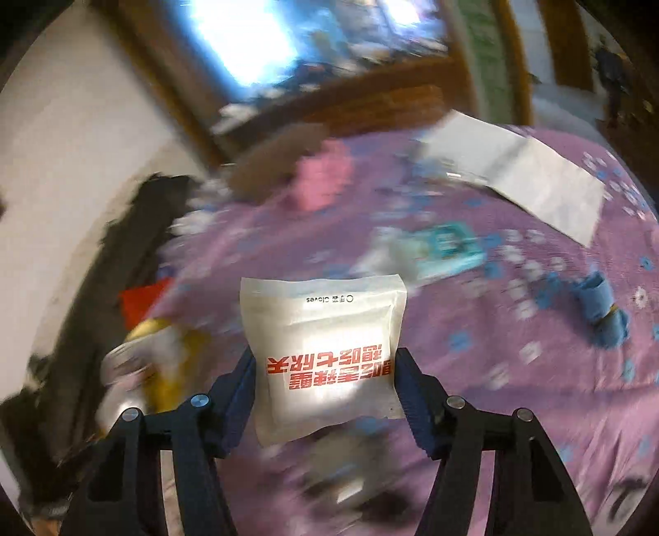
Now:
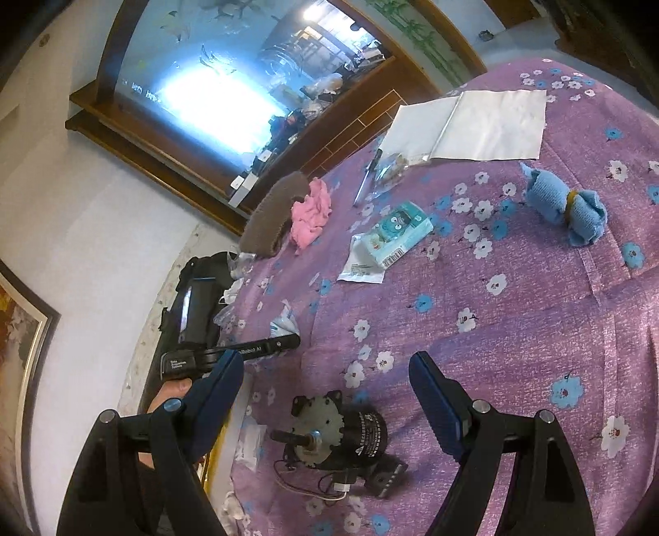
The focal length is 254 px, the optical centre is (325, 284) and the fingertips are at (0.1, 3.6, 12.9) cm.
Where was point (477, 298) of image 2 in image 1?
[512, 357]
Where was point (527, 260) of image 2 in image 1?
[559, 340]
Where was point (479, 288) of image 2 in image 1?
[515, 348]
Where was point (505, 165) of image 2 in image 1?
[558, 236]
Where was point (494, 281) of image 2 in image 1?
[529, 347]
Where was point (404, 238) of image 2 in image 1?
[454, 263]
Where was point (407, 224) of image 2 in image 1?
[459, 249]
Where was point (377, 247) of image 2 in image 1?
[421, 259]
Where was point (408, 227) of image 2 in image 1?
[460, 254]
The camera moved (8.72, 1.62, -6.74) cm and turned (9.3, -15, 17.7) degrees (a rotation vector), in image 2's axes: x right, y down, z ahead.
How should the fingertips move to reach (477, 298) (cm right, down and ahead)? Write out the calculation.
Match in image 1: (512, 357)
Lens distortion: too large to triangulate
Estimated depth ≈ 17.6 cm
Right of the camera ≈ 12.2 cm
Down from the camera ≈ 1.1 cm
Offset = (right, down, depth) − fingertips = (12.2, 1.1, 17.6) − (0.1, 3.6, 12.9) = (12.1, -2.5, 4.7) cm
Would the fingertips close on that exact spot? no
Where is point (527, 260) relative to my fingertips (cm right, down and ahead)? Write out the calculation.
Match in image 1: (559, 340)
Lens distortion: too large to triangulate
Estimated depth ≈ 15.1 cm
Right of the camera ≈ 15.9 cm
Down from the camera ≈ -1.9 cm
Offset = (right, down, depth) − fingertips = (15.9, -1.9, 15.1) − (0.1, 3.6, 12.9) = (15.8, -5.5, 2.2) cm
Would the fingertips close on that exact spot? no
